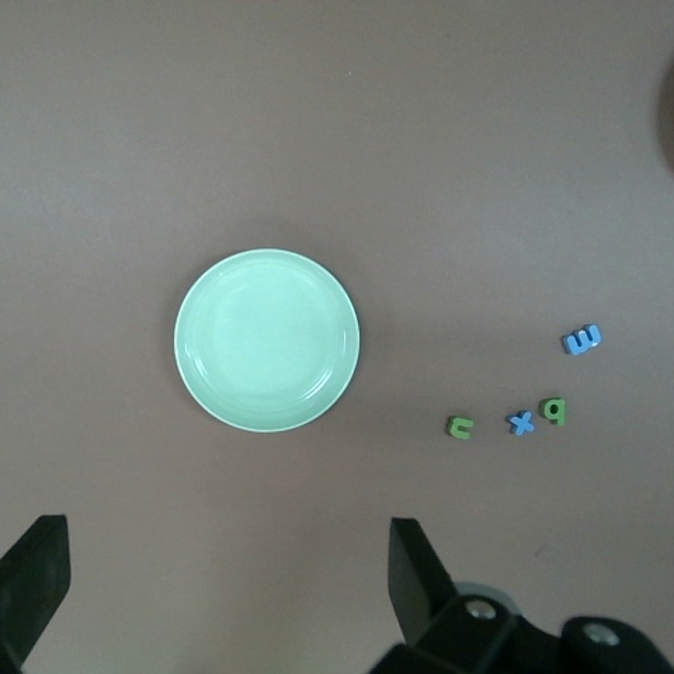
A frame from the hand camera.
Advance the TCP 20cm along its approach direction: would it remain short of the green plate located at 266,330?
yes
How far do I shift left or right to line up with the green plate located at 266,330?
right by 1.3cm
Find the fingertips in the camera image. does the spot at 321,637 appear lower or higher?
lower
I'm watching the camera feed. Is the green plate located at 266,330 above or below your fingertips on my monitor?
above
